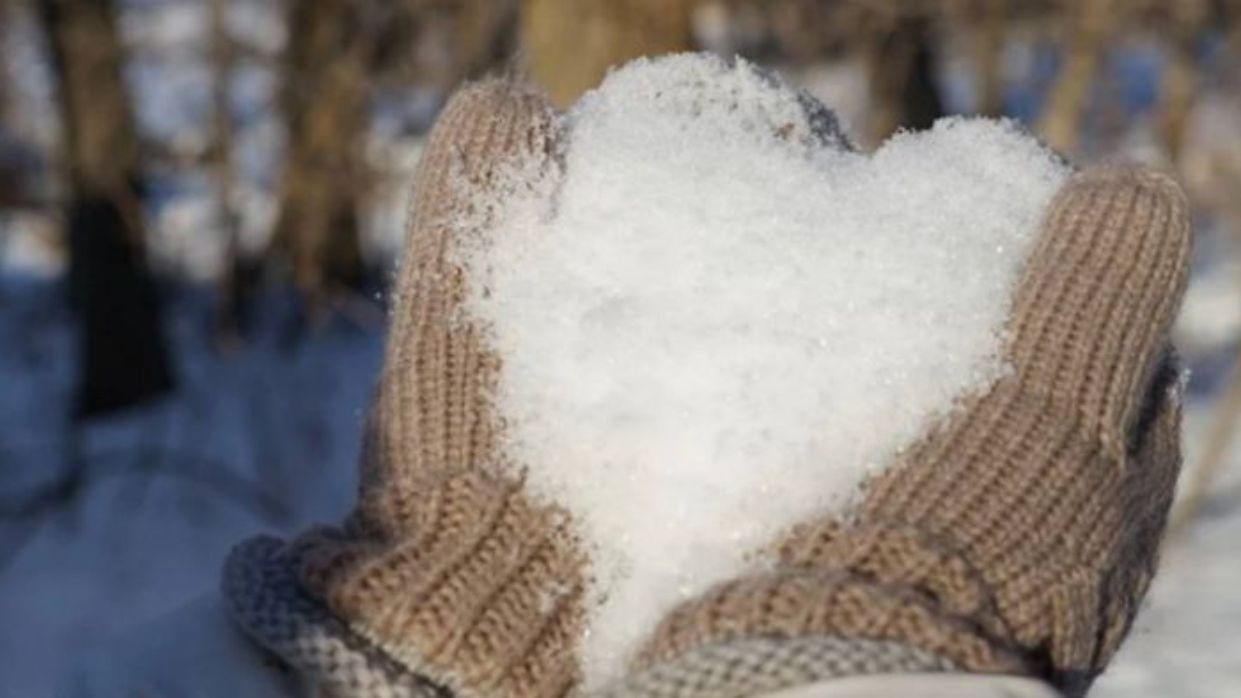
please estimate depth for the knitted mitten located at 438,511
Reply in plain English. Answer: 96.1 cm or so.
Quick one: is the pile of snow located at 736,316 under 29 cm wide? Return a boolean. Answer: True
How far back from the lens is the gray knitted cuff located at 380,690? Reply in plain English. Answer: It's 92.6 cm away.
